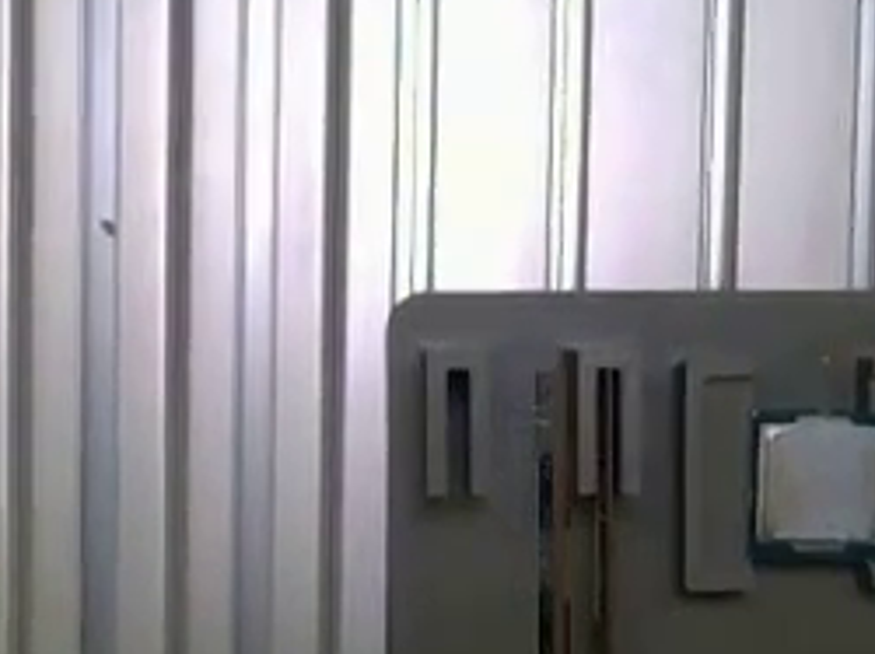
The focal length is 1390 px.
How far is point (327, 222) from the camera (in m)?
0.349
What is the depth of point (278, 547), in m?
0.353
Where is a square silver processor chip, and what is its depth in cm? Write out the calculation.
Position in the image: (820, 466)
Edge pixels: (819, 555), (824, 416)
Apparent size = √((824 - 819)² + (555 - 416)²) = 139 px
Physical size ≈ 3.5 cm
Depth = focal length · physical size / apparent size = 1390 · 3.5 / 139 = 35.0 cm
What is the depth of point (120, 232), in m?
0.347
